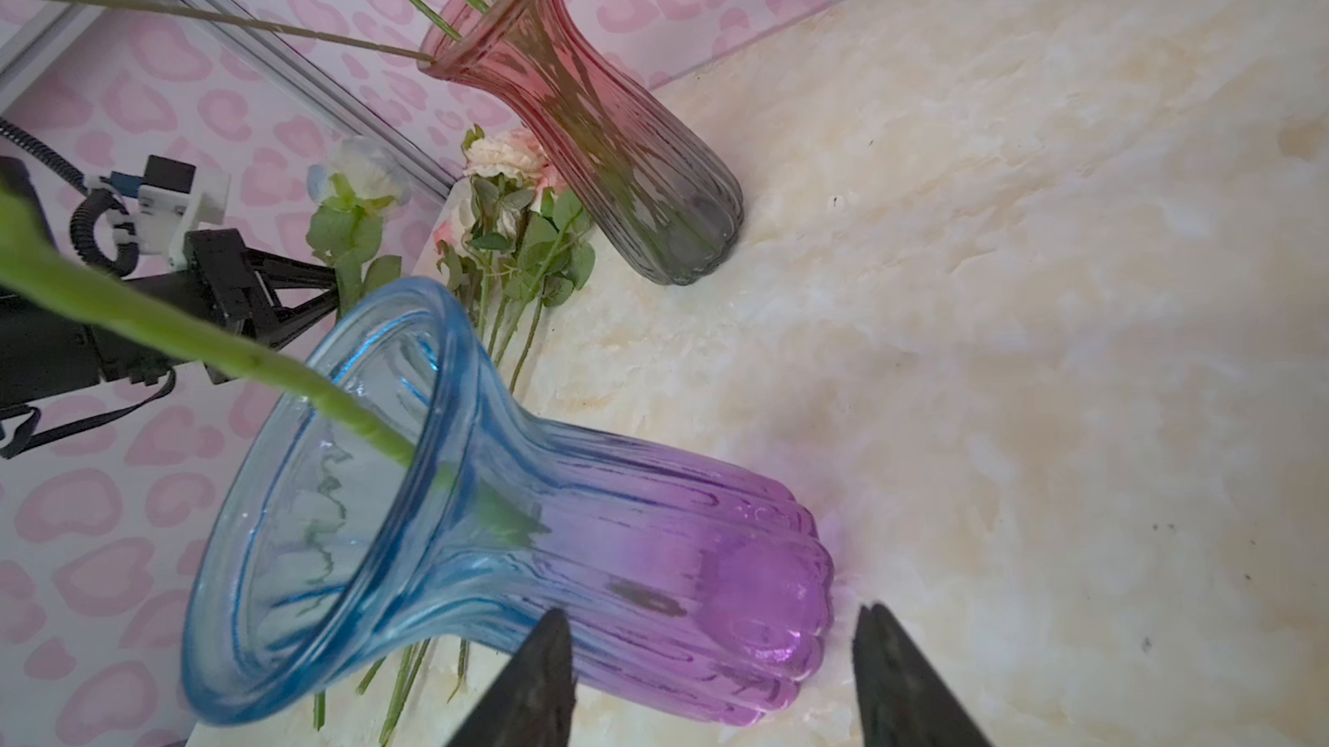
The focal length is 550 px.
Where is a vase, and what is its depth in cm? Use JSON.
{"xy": [657, 189], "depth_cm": 36.7}
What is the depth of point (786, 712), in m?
0.25
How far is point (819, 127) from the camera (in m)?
0.42
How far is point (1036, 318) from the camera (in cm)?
26.7
